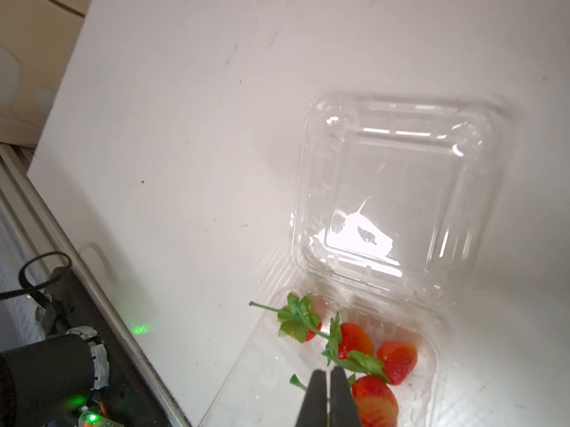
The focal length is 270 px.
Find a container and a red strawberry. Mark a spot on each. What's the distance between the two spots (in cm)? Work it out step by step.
Container: at (401, 163), depth ≈ 16.2 cm
Red strawberry: at (396, 353), depth ≈ 14.9 cm
Offset across the image ≈ 10.0 cm
Depth offset = 16.2 − 14.9 = 1.3 cm
Straight-line distance = √(offset across the image² + depth offset²) = √(10.0² + 1.3²) = 10.1 cm
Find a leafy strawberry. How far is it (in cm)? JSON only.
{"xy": [377, 412], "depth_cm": 12.9}
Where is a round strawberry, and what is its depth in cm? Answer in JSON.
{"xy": [369, 387], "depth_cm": 13.7}
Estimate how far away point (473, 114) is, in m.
0.15
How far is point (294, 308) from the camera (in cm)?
16.5
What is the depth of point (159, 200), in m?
0.24
